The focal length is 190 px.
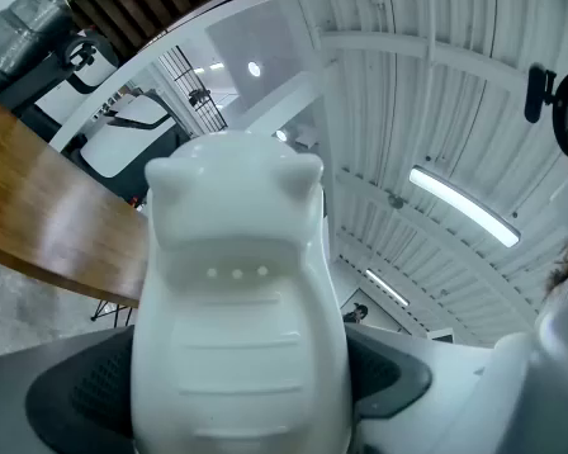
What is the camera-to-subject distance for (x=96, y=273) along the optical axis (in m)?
0.263

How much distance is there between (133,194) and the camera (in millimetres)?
1336

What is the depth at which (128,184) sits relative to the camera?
126.5cm

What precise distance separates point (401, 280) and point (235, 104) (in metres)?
8.241

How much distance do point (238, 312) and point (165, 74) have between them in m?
7.314

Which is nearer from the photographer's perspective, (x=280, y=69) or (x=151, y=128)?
(x=151, y=128)

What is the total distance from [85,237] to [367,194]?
124.63 inches

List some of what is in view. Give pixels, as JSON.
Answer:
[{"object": "white soap dish", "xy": [237, 358]}]

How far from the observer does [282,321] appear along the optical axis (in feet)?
0.249

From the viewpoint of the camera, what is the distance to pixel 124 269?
0.355 m

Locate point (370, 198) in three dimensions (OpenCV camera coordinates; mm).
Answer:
(1317, -430, 2884)

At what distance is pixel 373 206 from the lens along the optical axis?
3.292 metres

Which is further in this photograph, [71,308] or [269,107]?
[269,107]

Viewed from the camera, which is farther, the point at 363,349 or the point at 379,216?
the point at 379,216

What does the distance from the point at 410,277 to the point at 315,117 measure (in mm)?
3734

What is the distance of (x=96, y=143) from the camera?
98.7 cm

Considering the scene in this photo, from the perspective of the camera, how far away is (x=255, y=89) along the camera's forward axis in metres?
5.732

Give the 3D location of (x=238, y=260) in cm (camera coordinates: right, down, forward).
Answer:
(-1.9, 1.5, 8.1)
